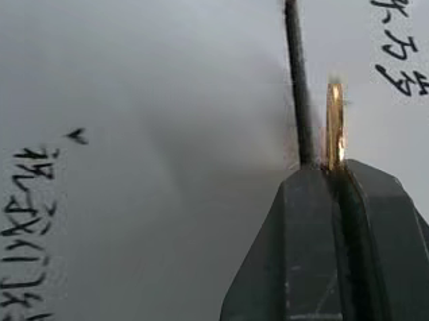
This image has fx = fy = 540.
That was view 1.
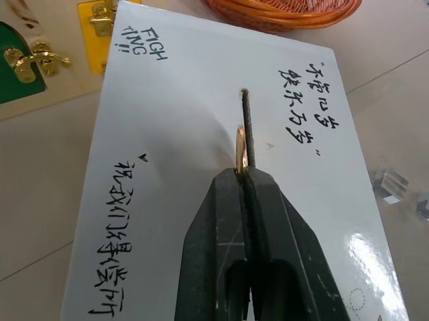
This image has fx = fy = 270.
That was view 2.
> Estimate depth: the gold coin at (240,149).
About 4.0 in.
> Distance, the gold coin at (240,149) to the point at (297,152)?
They're about 1.2 in apart.
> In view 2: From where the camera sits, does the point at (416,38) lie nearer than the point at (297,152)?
no
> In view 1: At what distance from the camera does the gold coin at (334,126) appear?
Estimated at 3.9 in.
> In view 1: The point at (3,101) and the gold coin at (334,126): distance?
roughly 2.3 in
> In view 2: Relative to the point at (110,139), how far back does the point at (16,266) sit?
3.1 in farther.
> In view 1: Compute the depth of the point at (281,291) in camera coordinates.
Roughly 2.5 in from the viewpoint.
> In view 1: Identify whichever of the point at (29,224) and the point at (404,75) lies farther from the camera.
That's the point at (404,75).
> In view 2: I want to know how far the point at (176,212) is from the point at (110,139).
approx 1.4 in
